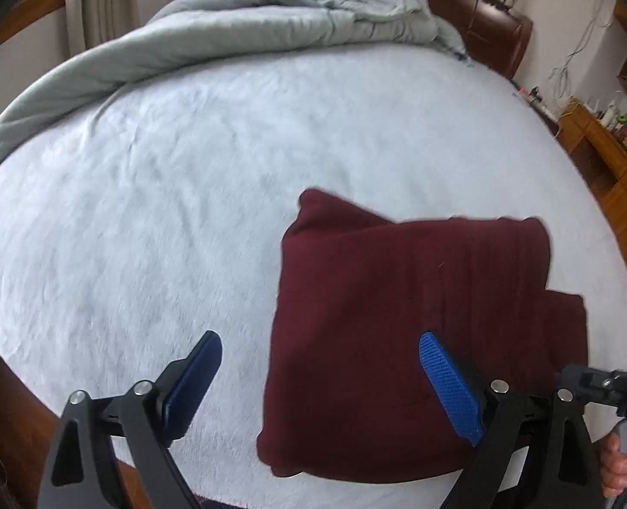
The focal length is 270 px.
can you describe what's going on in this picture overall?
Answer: a folded dark red garment or cloth is lying on a bed with a pale sheet, and a bunched-up grey-ish blanket is at the far end. black gripper jaws with blue pads reach in from the bottom, and a bit of someone's hand shows at the right edge. there's some wooden furniture in the background on the right.
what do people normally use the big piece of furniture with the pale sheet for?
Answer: it's a bed, so it's normally used for sleeping or resting.
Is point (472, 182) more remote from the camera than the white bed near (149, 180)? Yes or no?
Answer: yes
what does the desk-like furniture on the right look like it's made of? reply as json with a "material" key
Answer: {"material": "wood"}
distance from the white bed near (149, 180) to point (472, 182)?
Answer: Somewhere around 45.3 centimeters.
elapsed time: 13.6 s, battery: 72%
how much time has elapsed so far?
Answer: 13.6 s have elapsed so far.
